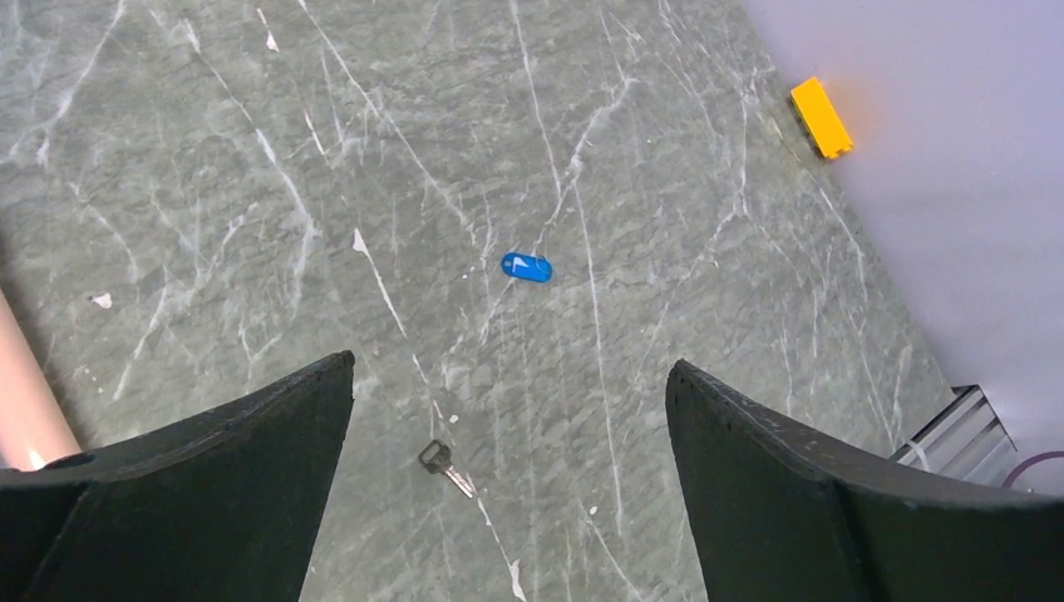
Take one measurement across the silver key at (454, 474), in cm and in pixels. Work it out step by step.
Real size ≈ 5.2 cm
Endpoints: (427, 447), (474, 494)
Apparent size = √((474 - 427)² + (494 - 447)²) = 66 px
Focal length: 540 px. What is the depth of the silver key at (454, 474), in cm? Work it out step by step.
Distance from the camera = focal length × real size / apparent size = 540 × 5.2 / 66 = 42.5 cm
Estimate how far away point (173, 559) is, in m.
0.075
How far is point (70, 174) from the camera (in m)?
0.382
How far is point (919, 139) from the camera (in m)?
0.648
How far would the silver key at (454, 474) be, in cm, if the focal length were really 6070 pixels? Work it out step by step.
Distance from the camera = focal length × real size / apparent size = 6070 × 5.2 / 66 = 478.2 cm
